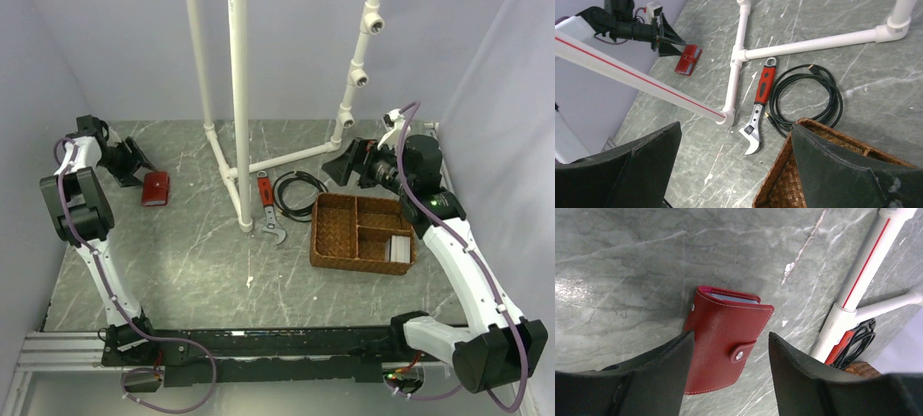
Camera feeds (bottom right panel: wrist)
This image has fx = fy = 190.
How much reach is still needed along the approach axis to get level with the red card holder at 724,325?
0.3 inches
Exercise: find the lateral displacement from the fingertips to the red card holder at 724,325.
Left 0.2 inches
